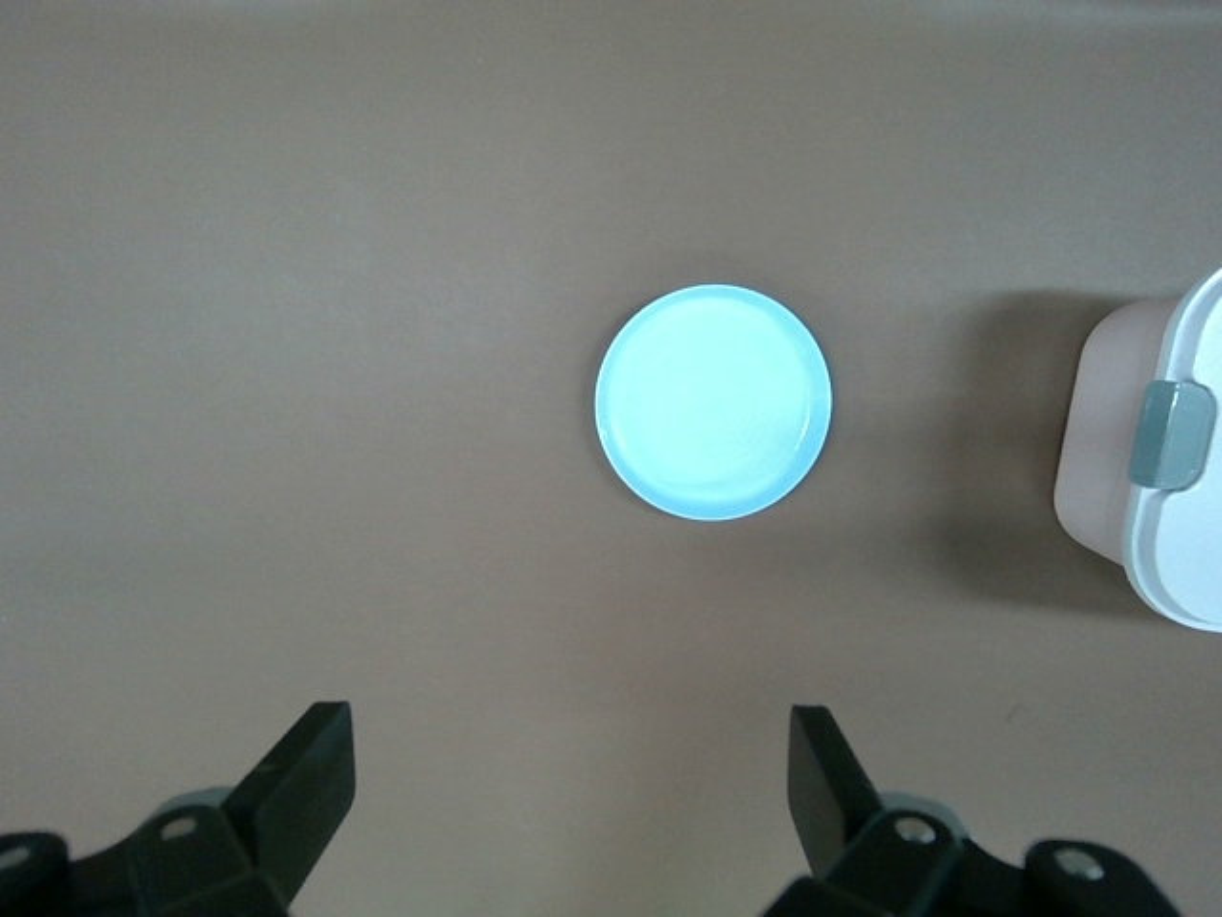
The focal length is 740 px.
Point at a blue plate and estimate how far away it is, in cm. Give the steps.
Pixel: (715, 383)
Edge pixels: (596, 403), (831, 403)
Span in the image = 831 - 596 = 235 px
Physical span ≈ 18.6 cm
Depth = focal length × physical span / span in the image = 740 × 18.6 / 235 = 58.6 cm
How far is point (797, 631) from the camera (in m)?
0.627
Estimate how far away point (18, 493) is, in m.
0.628
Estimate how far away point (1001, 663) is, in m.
0.625
